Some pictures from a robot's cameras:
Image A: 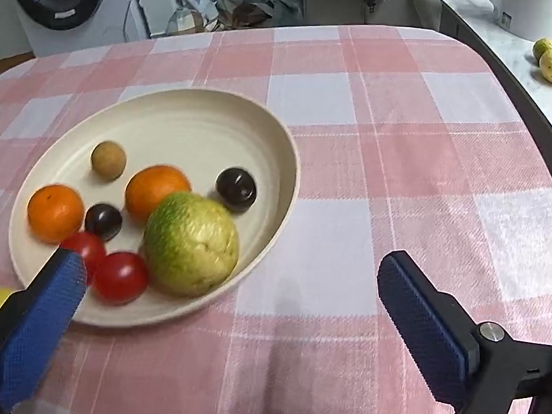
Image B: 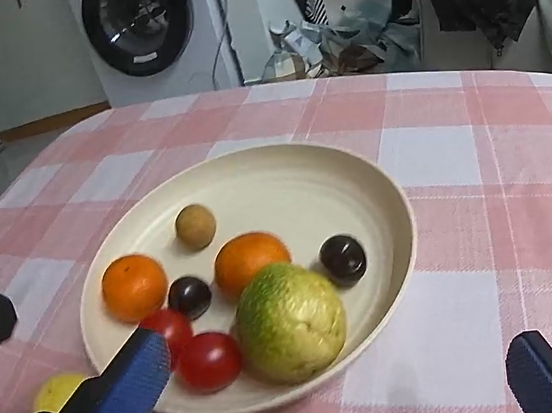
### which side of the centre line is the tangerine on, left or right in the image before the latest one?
left

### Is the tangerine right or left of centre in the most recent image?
left

